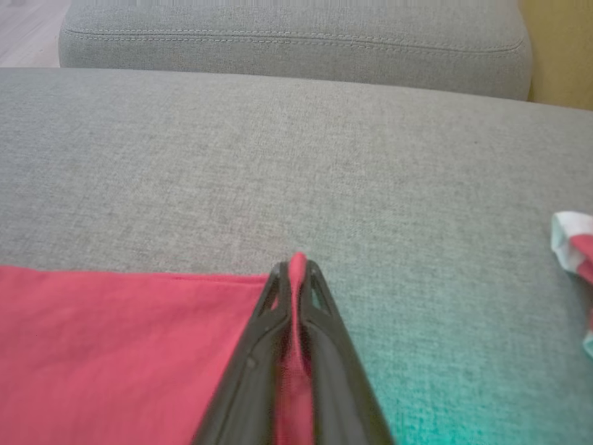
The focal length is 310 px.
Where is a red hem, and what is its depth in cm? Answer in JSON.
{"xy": [217, 279], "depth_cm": 10.5}
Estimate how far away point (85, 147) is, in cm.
14.8
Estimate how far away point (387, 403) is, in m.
0.085
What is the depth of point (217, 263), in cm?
11.0
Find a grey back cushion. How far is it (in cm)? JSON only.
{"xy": [291, 38], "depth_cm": 28.5}
